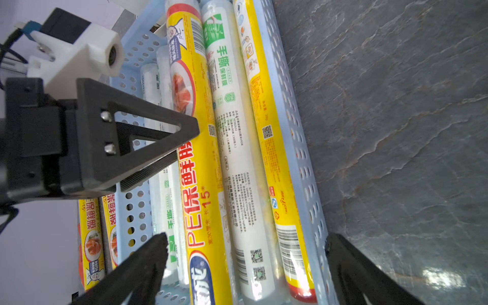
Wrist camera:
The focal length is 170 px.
how much to nudge the hand left or right for the white roll @ (256, 253)
No need to be exact.
Answer:
1 cm to the right
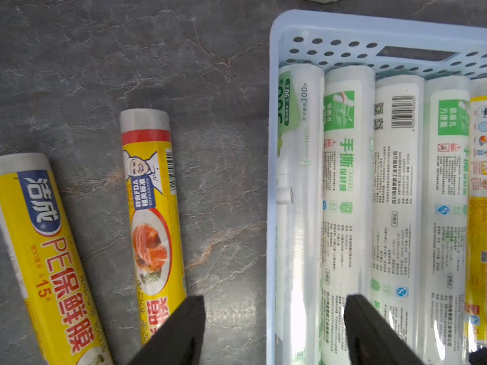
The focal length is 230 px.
how much to nudge the hand left or right for the white plastic wrap roll @ (351, 81)
No need to be exact.
Answer:
7 cm to the right
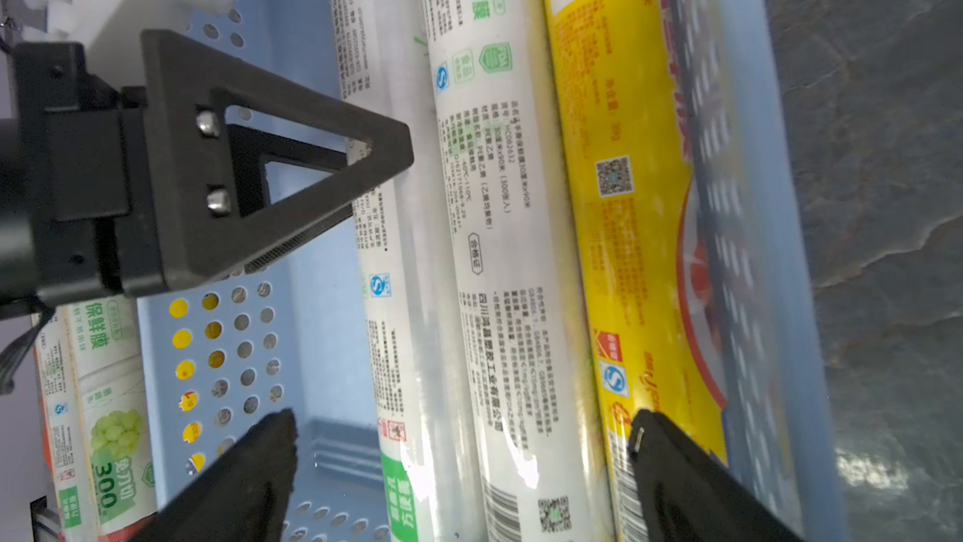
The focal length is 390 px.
how much to nudge the hand left or right for the green badge @ (400, 494)
No need to be exact.
Answer:
2 cm to the left
